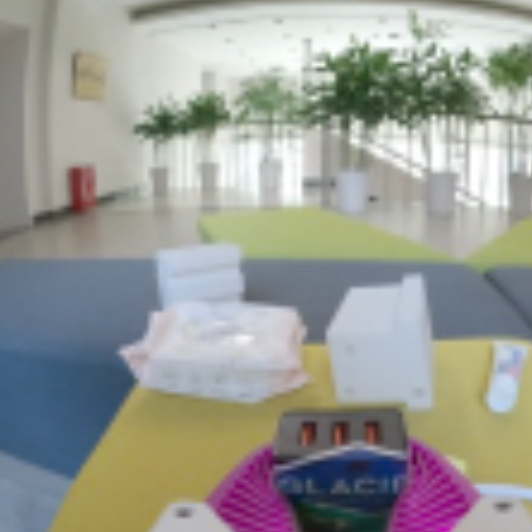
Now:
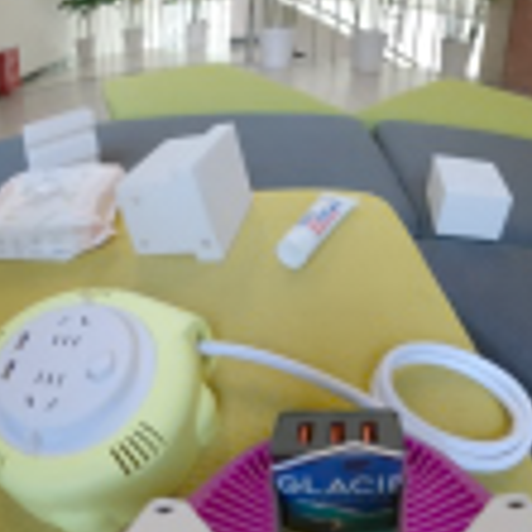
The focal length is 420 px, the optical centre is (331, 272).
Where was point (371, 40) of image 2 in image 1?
[443, 182]
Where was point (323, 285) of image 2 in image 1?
[530, 425]
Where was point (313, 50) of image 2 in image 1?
[386, 194]
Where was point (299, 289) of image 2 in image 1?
[511, 431]
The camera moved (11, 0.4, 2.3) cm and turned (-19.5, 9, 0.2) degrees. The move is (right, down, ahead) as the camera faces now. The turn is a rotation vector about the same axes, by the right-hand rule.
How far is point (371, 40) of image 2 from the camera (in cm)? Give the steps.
Same point in image 1: (443, 182)
Lens distortion: too large to triangulate
Depth ≈ 348.9 cm
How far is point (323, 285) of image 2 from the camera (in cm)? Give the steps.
Same point in image 1: (530, 425)
Lens distortion: too large to triangulate
Depth ≈ 29.9 cm
